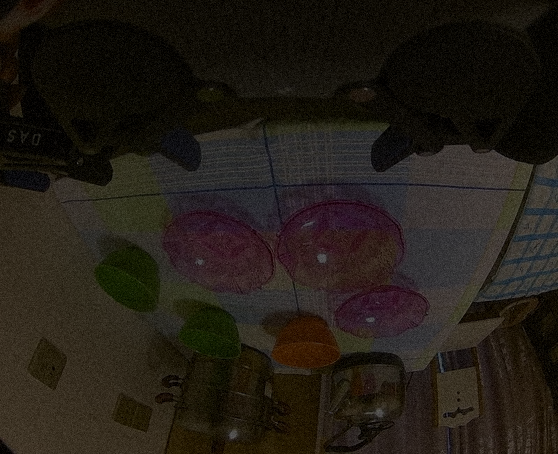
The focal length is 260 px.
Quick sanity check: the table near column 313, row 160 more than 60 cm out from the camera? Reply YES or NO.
NO
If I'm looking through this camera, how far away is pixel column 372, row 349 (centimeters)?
62.0 cm
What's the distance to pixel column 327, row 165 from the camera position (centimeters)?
30.5 cm
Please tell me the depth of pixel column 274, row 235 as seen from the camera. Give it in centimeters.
39.1 cm
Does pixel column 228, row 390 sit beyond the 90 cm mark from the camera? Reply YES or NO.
NO
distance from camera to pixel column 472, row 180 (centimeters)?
28.1 cm
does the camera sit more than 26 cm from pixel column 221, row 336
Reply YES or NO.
YES
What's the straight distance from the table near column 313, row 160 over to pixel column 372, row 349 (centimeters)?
54.9 cm
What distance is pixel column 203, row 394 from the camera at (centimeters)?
54.2 cm
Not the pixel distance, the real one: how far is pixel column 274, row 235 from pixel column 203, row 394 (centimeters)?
47.0 cm
